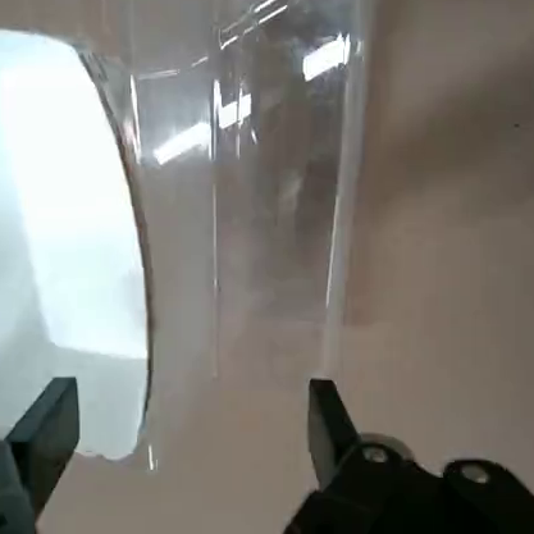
Need the left-right offset of the holder at x=3, y=240 wrt the fingertips. Use inches. Tell me briefly.
3.7 inches left.
In the wrist camera's image, what's the vertical gap between the holder at x=3, y=240 and the gripper's pointing direction, in inches? Tell me briefly.
Around 1.5 inches up, I think.
Measured only along the gripper's pointing direction, how far away from the fingertips is the holder at x=3, y=240, in inches? Tell me briefly.
3.0 inches more.
